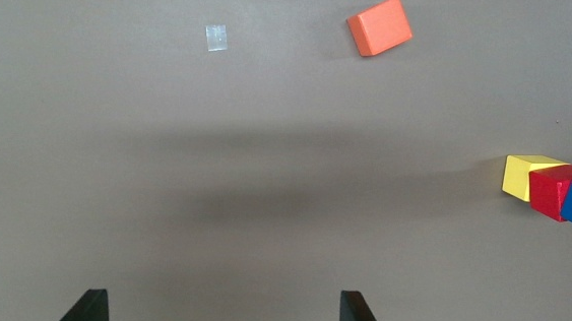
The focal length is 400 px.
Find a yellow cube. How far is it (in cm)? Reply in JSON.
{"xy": [518, 167], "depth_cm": 49.6}
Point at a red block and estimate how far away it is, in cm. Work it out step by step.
Location: (548, 182)
Opposite edges: (550, 168), (550, 216)
Size in pixels = 216 − 168 = 48 px
True size ≈ 5.8 cm
Distance from the camera = focal length × true size / size in pixels = 400 × 5.8 / 48 = 48.3 cm
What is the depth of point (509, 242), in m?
0.547
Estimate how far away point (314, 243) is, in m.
0.544
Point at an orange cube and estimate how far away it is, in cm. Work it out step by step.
Location: (381, 26)
Opposite edges: (371, 7), (389, 47)
Size in pixels = √((389 − 371)² + (47 − 7)²) = 44 px
True size ≈ 4.9 cm
Distance from the camera = focal length × true size / size in pixels = 400 × 4.9 / 44 = 44.5 cm
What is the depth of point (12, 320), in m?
0.567
